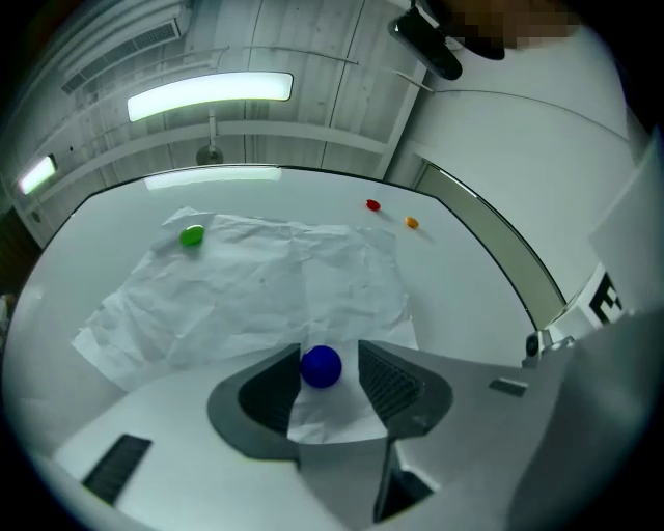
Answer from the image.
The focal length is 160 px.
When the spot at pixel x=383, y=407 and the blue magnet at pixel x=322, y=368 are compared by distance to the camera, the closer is the spot at pixel x=383, y=407.
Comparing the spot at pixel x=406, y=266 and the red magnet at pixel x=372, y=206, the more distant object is the red magnet at pixel x=372, y=206.
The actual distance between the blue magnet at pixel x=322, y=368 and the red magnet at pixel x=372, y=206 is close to 27.2 cm.
